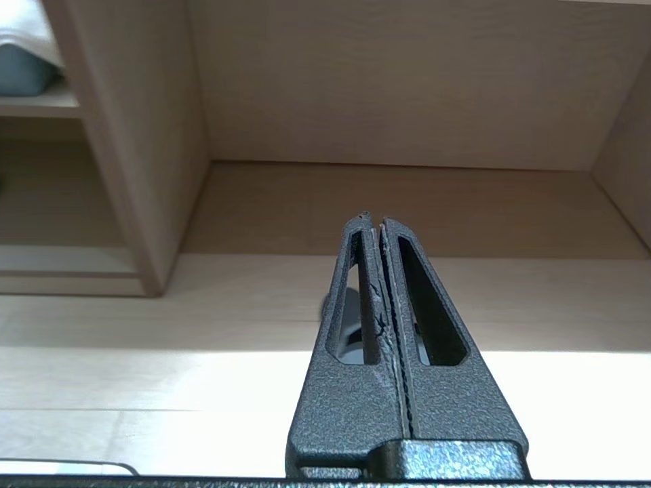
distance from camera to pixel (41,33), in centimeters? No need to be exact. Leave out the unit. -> 64
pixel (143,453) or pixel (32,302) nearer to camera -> pixel (143,453)
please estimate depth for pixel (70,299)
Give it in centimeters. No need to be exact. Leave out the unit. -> 93
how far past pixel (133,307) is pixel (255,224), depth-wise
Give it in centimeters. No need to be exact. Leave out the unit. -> 19
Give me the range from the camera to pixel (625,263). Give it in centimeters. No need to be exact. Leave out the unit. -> 103
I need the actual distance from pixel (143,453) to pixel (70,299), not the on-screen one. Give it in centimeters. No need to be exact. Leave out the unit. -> 40
